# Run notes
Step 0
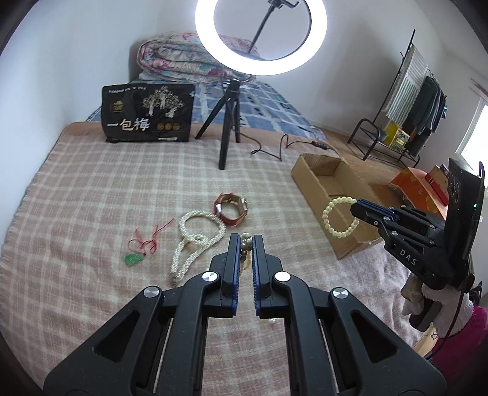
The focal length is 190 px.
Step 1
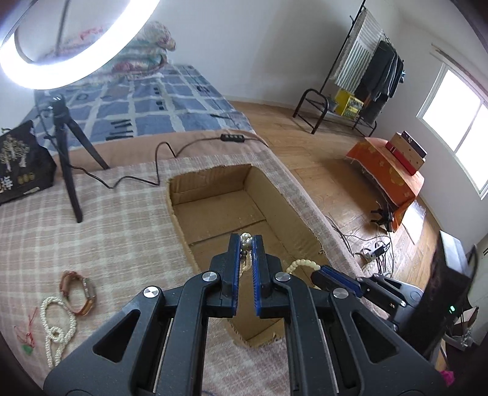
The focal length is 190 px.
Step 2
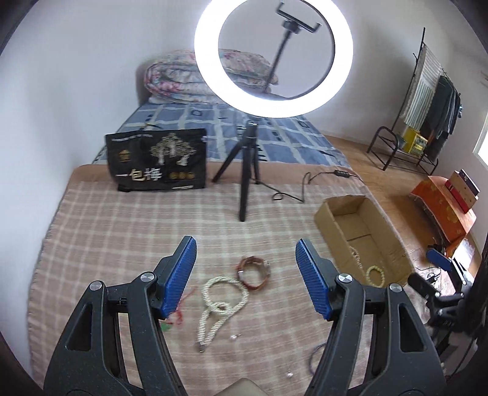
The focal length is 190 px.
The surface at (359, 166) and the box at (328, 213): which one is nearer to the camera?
The box at (328, 213).
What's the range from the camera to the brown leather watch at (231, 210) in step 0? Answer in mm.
339 millimeters.
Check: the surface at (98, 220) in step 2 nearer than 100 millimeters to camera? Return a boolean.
False
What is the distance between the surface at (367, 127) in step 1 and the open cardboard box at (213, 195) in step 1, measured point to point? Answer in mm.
3036 millimeters.
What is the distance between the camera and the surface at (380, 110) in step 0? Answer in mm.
1416 millimeters.
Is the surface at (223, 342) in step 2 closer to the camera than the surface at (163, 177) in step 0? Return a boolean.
True
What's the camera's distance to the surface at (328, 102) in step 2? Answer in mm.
1536 millimeters.
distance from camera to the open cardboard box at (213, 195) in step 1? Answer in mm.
343 millimeters.
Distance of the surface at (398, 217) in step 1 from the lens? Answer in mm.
1086 millimeters.
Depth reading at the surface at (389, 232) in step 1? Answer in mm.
1020 millimeters.
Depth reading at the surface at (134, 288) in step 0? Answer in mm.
194 millimeters.
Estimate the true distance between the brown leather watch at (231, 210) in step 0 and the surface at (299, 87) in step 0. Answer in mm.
1687 millimeters.
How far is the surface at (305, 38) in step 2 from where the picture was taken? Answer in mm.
1088 millimeters.
